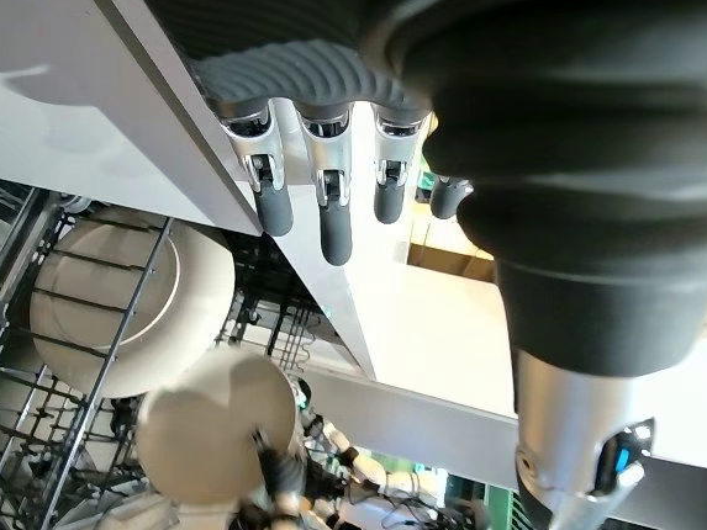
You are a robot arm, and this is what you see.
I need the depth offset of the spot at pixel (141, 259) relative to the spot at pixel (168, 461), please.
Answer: -12.7cm
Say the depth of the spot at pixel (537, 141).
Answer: 5.9cm
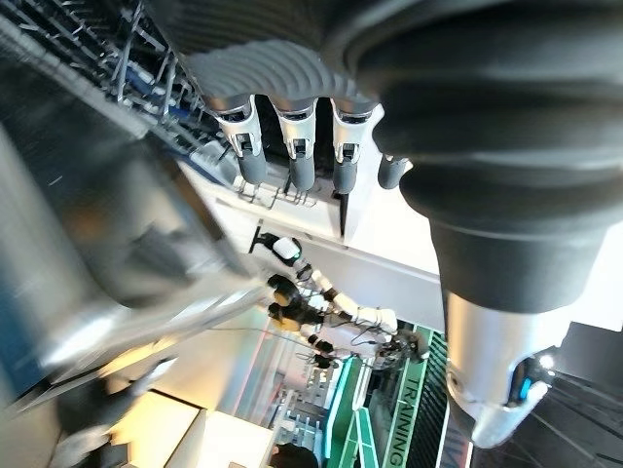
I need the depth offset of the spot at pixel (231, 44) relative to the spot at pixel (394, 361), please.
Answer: -113.1cm
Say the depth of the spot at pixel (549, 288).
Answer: 8.2cm
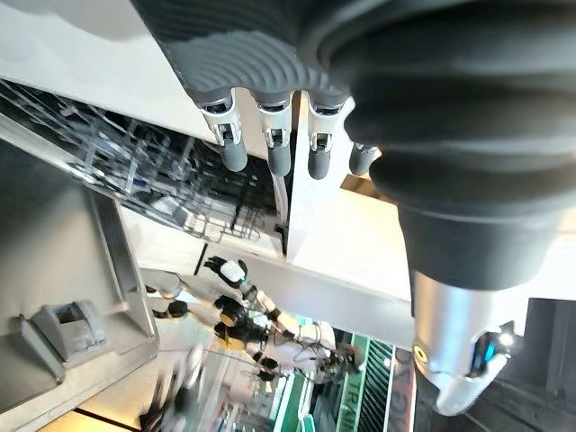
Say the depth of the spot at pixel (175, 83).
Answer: 23.9cm
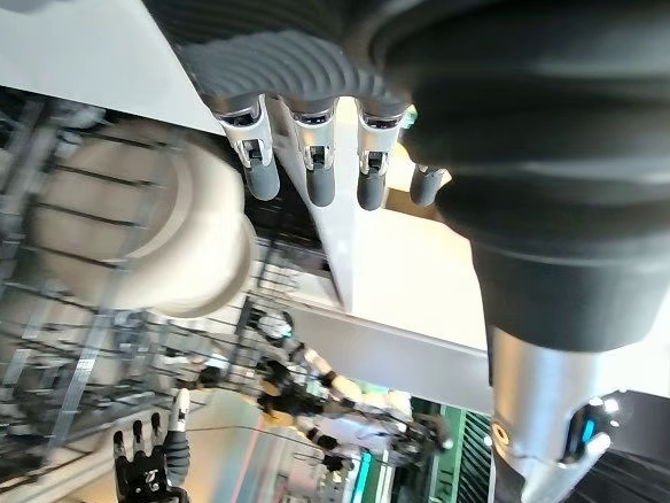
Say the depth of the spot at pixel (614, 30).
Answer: 4.7cm
